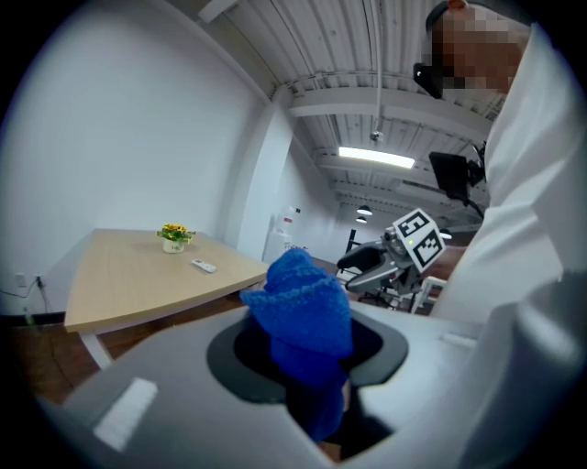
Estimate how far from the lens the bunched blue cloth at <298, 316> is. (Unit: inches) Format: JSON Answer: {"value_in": 2.5}
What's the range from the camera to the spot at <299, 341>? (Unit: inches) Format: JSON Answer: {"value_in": 2.4}
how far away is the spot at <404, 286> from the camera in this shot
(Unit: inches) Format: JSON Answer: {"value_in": 8.2}
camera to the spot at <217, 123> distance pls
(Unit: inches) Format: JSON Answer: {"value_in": 42.0}
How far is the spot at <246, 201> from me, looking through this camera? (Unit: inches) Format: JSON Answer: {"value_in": 56.4}
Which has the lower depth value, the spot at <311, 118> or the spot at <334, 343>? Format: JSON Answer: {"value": "spot at <334, 343>"}
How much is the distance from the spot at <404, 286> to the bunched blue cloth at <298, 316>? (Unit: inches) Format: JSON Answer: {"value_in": 9.9}
